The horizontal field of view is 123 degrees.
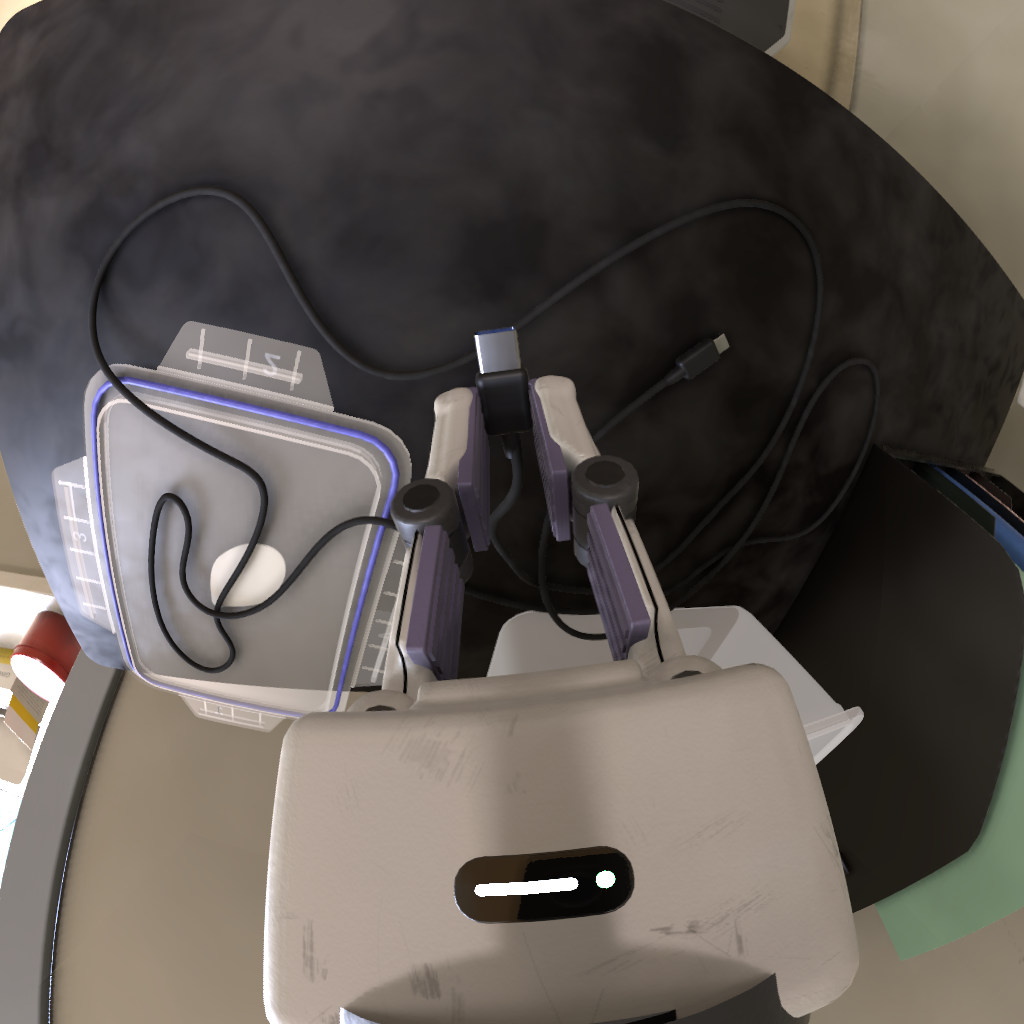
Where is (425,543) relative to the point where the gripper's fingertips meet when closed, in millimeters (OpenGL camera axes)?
(-17, -26, 40)

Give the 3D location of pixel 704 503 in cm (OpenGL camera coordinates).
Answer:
(11.2, 0.5, -26.2)

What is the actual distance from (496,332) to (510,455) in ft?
0.132

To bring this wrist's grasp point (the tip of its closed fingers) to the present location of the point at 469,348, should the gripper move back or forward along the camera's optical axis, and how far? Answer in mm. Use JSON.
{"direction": "forward", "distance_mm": 53}

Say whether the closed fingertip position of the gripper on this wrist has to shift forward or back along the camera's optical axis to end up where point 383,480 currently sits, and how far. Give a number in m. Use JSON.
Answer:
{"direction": "forward", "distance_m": 0.079}

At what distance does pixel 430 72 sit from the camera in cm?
12.0

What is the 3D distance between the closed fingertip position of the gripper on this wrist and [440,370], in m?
0.071

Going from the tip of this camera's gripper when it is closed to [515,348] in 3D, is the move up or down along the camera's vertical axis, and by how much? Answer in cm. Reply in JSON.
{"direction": "up", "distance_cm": 2.7}

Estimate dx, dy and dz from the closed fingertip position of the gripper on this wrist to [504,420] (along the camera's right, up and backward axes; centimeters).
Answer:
(-0.2, 0.8, -0.6)

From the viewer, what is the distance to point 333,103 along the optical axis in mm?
120

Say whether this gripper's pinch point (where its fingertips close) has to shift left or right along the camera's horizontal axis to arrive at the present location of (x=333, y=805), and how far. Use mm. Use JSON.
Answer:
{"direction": "left", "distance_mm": 21}

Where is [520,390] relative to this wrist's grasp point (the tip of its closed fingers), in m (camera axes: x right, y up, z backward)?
(0.003, 0.016, 0.000)

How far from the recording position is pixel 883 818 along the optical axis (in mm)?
215

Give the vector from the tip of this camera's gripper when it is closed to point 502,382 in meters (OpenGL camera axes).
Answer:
(-0.002, 0.018, 0.002)

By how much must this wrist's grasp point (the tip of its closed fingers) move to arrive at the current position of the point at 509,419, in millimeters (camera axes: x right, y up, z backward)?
(0, 8, -5)

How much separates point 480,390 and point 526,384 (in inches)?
0.53

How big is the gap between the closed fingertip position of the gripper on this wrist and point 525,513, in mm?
108

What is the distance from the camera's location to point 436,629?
8.4 cm

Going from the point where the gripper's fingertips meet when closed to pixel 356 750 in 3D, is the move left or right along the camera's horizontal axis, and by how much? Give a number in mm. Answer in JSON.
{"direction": "left", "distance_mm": 19}
